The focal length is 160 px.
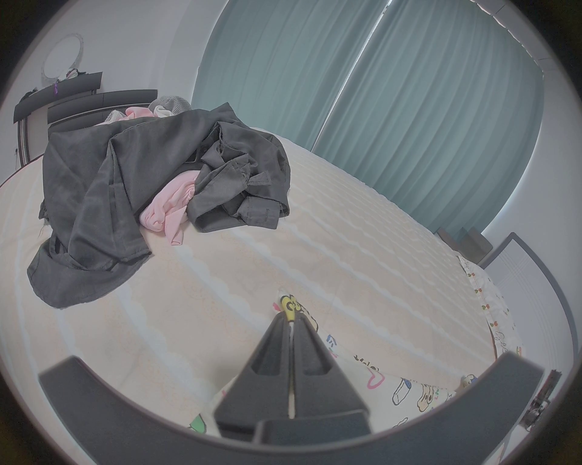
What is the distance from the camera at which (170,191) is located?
15.8 cm

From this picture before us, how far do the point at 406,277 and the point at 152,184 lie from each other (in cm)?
46.9

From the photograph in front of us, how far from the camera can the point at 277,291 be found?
0.557 feet

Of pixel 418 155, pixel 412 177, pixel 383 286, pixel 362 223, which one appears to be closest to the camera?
pixel 383 286

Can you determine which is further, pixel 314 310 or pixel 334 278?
pixel 334 278

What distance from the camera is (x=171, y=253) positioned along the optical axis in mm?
150

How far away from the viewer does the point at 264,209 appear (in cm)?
24.2

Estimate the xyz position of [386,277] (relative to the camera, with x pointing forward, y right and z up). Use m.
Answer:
(0.265, 0.185, -0.086)

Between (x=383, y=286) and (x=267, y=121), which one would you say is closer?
(x=383, y=286)

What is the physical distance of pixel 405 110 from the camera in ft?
2.497

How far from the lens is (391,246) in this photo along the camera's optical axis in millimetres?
373

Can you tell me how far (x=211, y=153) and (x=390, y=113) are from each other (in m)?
1.265

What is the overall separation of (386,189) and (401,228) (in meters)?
0.702

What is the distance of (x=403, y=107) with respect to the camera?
75.7 centimetres

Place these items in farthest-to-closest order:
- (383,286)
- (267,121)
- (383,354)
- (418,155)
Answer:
1. (267,121)
2. (418,155)
3. (383,286)
4. (383,354)

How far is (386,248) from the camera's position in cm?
35.3

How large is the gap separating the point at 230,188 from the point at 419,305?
39.8 cm

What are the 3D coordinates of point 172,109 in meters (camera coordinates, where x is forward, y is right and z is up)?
(0.208, -0.227, 0.238)

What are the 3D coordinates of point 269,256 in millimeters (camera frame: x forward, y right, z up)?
(204, -27, -31)

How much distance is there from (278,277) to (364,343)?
0.133 meters

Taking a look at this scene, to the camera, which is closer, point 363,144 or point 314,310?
point 314,310

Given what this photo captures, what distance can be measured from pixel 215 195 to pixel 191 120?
11.1 cm

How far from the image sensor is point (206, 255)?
16.9 centimetres
